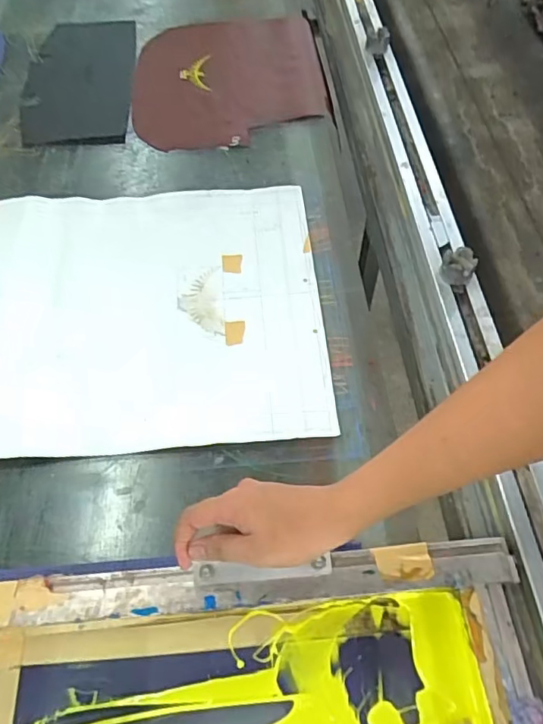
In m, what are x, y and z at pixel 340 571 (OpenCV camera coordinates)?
(0.060, 0.183, 0.472)

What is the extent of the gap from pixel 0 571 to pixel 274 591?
25.8cm

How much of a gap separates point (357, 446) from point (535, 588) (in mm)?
199

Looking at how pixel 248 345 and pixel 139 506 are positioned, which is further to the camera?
pixel 248 345

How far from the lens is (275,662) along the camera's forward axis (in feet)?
1.501

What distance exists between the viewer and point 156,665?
1.503 feet

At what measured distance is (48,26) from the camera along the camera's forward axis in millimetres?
1126

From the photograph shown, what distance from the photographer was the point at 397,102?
0.876m

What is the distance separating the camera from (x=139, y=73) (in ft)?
3.022

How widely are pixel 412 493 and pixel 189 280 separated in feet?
1.370

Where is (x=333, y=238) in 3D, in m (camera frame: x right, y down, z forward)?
(0.084, -0.167, 0.729)

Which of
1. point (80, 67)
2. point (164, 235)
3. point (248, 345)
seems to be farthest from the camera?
point (80, 67)

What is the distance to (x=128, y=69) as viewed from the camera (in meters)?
0.965

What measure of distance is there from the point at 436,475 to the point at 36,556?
379mm

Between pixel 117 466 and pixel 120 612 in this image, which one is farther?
pixel 117 466

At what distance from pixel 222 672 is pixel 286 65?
969 millimetres

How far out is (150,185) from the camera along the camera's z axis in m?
0.805

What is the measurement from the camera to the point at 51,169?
82.4 centimetres

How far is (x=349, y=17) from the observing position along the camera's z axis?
3.330 feet

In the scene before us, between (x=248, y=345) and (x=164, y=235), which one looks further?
(x=164, y=235)

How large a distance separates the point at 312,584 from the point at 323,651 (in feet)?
0.185

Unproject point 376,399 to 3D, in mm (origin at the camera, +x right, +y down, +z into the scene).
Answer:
(116, 42, 598)

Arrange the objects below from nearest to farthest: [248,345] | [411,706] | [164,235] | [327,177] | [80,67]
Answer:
1. [411,706]
2. [248,345]
3. [164,235]
4. [327,177]
5. [80,67]
